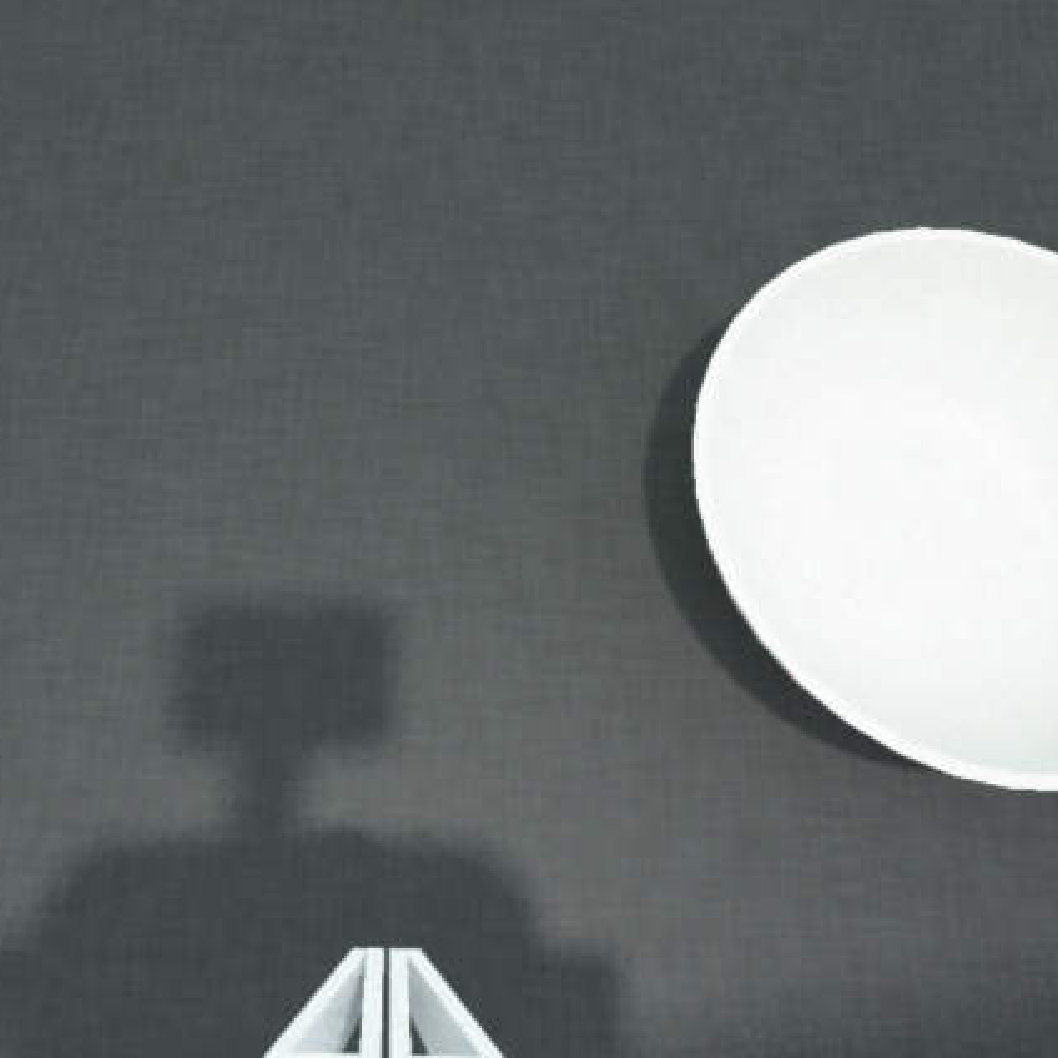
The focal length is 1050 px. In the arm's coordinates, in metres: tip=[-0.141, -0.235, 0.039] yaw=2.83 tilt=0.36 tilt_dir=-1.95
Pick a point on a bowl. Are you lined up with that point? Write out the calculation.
Bowl: at (956, 502)
Where the gripper would land: (374, 917)
Error right in the picture ~ 0.153 m
Error up in the picture ~ 0.105 m
Picture right, in the arm's axes = (cos(yaw), sin(yaw)) = (cos(2.83), sin(2.83)) = (-0.952, 0.307)
Picture up, in the arm's axes = (-sin(yaw), cos(yaw)) = (-0.307, -0.952)
Move = error right * picture right + error up * picture up = 0.153 * (-0.952, 0.307) + 0.105 * (-0.307, -0.952) = (-0.178, -0.053) m
Target = tip + move = (-0.141, -0.235) + (-0.178, -0.053) = (-0.319, -0.288) m
Length of the move = sqrt((-0.178)**2 + (-0.053)**2) = 0.186 m
Lined up (within 0.02 m)? 0.186 >= 0.02, so no
